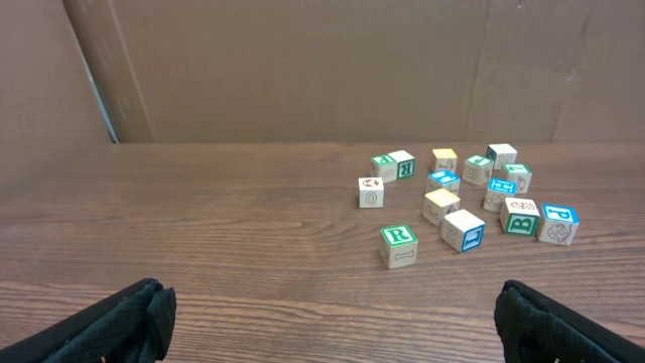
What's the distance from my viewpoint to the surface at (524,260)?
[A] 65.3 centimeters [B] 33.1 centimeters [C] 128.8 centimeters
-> B
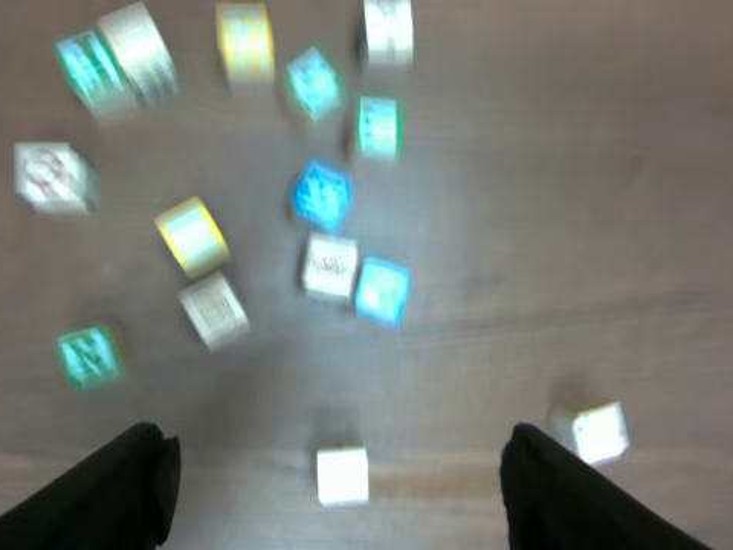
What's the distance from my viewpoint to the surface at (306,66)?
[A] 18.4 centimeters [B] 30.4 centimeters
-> B
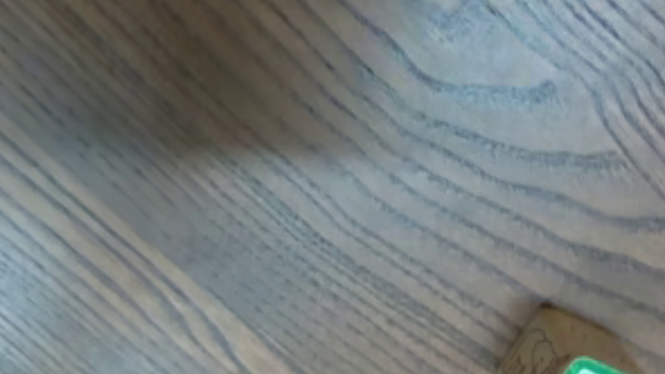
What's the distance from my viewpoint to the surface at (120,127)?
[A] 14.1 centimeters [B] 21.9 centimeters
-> B
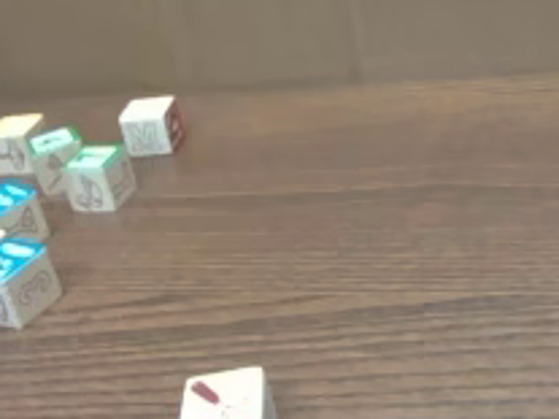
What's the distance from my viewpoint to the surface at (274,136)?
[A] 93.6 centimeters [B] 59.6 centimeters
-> B
